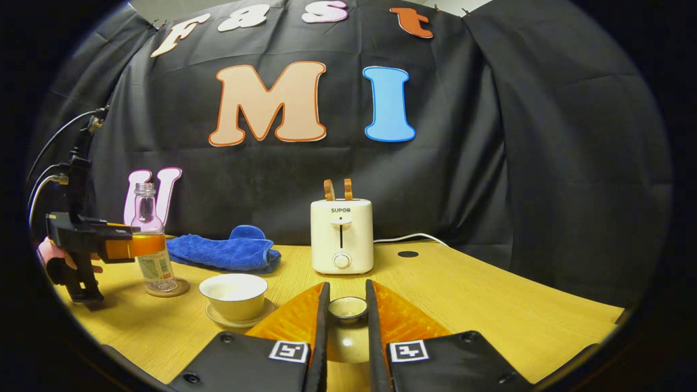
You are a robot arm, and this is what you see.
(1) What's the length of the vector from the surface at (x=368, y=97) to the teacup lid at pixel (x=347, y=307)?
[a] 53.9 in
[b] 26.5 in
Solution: [b] 26.5 in
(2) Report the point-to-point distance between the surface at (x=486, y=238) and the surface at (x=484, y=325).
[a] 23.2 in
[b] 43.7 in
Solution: [a] 23.2 in
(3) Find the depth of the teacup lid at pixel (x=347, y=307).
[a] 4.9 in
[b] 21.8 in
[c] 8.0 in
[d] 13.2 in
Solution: [a] 4.9 in
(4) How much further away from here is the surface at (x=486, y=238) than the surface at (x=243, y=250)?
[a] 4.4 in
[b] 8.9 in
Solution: [b] 8.9 in
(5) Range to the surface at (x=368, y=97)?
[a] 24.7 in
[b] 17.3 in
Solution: [a] 24.7 in
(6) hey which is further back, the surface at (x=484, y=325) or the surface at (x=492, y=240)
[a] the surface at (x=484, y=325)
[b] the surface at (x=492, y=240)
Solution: [b] the surface at (x=492, y=240)
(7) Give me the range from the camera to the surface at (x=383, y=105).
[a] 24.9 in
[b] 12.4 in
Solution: [a] 24.9 in
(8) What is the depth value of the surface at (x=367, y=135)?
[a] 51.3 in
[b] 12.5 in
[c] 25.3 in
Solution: [c] 25.3 in
